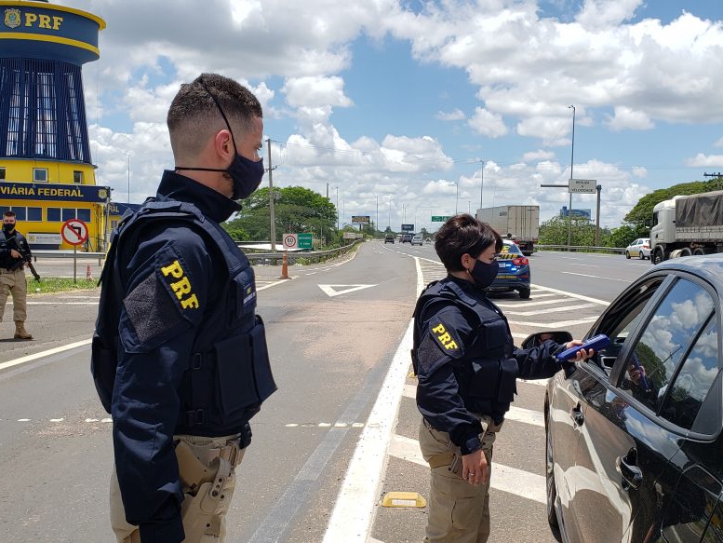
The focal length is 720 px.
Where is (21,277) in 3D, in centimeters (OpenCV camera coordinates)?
(-498, 8, 1093)

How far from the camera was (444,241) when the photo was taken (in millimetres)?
3172

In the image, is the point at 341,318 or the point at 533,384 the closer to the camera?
the point at 533,384

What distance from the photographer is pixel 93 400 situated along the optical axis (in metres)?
7.05

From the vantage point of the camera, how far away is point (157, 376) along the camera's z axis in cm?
189

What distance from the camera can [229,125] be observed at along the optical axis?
231 cm

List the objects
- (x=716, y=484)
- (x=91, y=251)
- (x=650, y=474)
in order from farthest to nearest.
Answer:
1. (x=91, y=251)
2. (x=650, y=474)
3. (x=716, y=484)

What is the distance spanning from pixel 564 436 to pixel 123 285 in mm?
2218

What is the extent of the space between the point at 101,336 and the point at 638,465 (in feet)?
5.59

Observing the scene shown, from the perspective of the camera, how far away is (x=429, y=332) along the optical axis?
9.53ft

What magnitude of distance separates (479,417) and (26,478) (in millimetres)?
3281

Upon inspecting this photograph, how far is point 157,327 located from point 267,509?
2.69 metres

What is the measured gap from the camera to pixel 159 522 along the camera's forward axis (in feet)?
6.20

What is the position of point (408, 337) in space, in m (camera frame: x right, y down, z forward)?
(0.72, 1.02, 11.13)

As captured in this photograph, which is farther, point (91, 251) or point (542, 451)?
point (91, 251)

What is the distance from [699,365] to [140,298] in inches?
66.3

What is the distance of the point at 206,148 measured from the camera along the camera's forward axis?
229cm

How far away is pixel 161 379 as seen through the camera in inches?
74.7

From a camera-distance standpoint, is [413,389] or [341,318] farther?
[341,318]

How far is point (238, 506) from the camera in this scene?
434 cm

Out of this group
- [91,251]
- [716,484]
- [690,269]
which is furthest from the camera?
[91,251]

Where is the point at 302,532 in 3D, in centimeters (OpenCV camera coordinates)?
(-31, 141, 393)

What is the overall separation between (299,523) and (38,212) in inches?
2237
